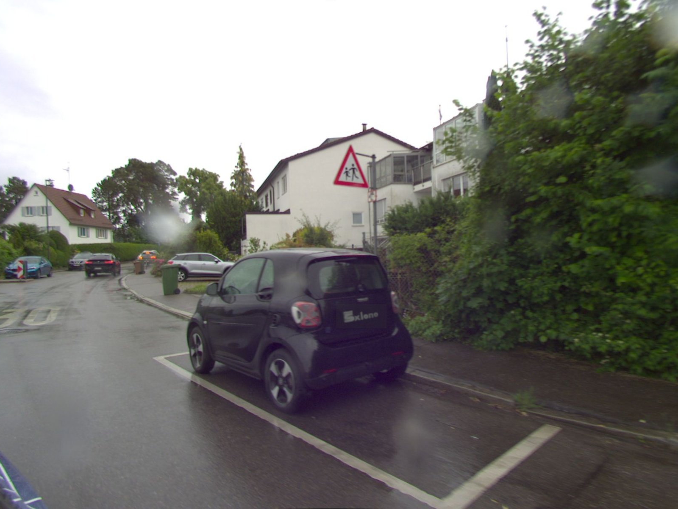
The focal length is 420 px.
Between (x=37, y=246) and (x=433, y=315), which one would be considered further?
(x=37, y=246)

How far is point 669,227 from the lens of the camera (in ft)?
14.6

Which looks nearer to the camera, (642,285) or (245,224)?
(642,285)

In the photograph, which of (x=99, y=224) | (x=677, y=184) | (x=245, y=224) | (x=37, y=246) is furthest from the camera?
(x=99, y=224)

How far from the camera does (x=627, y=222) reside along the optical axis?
15.5ft

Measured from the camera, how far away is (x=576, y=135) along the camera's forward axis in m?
5.54

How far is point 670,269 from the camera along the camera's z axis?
4471mm

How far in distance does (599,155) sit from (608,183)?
0.33 meters

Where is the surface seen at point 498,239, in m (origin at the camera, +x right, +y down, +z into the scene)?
(2.32, -0.21, 6.18)

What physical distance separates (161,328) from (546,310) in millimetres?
12963

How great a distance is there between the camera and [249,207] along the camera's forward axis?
33.2 m

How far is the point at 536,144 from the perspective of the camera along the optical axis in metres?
5.64

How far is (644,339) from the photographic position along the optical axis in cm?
476

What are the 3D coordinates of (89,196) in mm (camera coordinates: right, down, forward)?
(-45318, -10210, 76152)

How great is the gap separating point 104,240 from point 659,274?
2811 inches

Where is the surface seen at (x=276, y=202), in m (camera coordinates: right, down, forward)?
(-4.99, -3.98, 33.31)

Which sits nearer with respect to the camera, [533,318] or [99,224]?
[533,318]

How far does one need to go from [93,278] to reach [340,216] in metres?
17.2

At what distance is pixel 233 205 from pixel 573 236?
2997 cm

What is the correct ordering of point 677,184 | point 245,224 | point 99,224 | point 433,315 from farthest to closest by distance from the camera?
point 99,224 → point 245,224 → point 433,315 → point 677,184

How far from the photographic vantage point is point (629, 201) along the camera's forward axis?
4.51 metres

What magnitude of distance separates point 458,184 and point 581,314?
15.5 metres

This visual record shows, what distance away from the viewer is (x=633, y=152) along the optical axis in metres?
4.95
